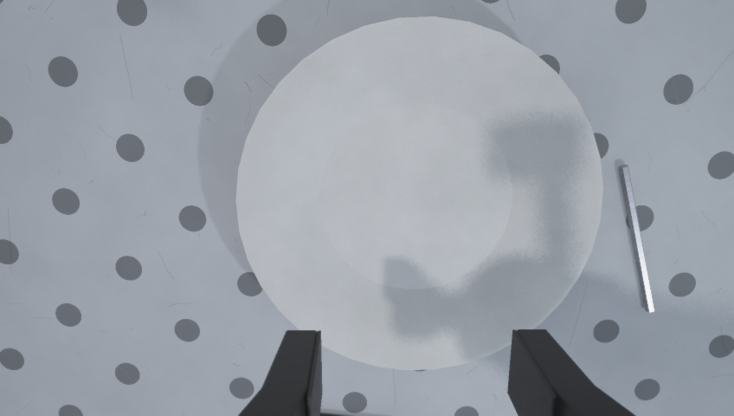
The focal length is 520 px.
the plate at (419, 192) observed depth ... 25.4cm
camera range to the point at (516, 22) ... 23.6cm
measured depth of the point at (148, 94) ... 24.7cm
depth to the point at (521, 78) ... 22.6cm
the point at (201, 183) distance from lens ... 25.8cm
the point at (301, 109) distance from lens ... 23.3cm
